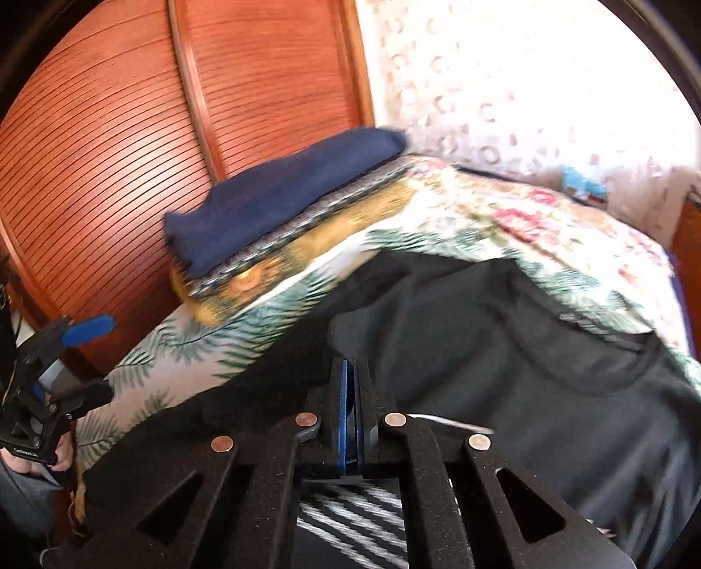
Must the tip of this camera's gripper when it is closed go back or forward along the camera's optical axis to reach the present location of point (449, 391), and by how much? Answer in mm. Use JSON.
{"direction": "forward", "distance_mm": 34}

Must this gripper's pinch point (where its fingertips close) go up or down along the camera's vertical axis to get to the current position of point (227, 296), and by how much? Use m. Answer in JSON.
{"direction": "up", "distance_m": 0.038}

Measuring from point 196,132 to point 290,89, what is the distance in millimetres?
374

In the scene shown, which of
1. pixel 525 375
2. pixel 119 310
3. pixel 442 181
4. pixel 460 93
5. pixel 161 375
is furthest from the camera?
pixel 460 93

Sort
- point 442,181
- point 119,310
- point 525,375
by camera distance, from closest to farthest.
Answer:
point 525,375 → point 119,310 → point 442,181

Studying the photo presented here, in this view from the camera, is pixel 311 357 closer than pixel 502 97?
Yes

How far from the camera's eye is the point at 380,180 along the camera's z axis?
306mm

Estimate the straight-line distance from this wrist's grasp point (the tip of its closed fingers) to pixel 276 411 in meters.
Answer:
0.075

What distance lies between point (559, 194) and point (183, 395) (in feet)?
4.652

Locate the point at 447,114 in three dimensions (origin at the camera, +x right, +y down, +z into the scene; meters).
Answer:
(0.673, -1.242, 1.445)

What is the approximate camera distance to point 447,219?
82.5cm

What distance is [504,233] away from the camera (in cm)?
73.8

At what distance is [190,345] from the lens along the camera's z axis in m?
0.240

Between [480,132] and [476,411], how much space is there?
187.7 centimetres

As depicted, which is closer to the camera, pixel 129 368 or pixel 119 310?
pixel 129 368

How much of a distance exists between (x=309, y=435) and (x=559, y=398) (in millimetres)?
176

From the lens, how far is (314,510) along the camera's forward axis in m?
0.120

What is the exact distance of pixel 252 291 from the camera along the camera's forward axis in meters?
0.242

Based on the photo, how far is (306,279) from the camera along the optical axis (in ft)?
0.930

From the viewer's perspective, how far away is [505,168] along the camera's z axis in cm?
144.5

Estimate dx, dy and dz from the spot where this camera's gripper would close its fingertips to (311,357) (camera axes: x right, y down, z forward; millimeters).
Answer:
(-29, 8, 70)

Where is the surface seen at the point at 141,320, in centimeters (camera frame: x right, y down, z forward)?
(-63.5, 6.9, 65.9)

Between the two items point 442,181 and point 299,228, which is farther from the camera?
point 442,181

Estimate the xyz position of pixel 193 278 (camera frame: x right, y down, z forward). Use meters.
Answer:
(-0.135, -0.018, 0.210)

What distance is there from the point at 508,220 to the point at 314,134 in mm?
782

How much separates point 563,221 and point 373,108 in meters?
1.657

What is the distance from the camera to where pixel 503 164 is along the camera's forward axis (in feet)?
4.723
